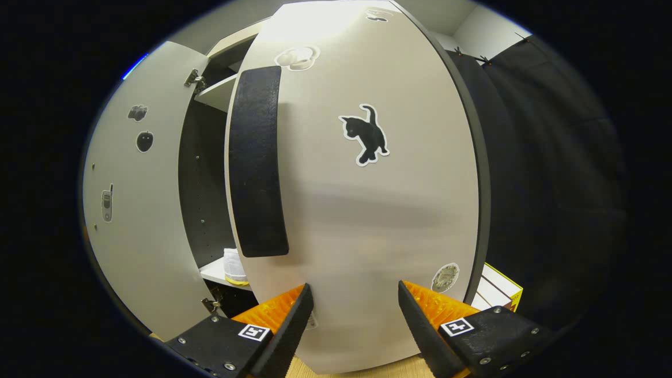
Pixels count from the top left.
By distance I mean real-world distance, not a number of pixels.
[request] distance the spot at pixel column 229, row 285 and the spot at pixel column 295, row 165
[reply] Roughly 28.7 cm.
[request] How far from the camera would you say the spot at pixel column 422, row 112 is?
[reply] Roughly 16.1 cm.
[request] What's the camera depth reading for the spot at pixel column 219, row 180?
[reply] Roughly 40.9 cm.
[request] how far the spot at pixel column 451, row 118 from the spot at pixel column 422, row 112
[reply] Roughly 3.8 cm.
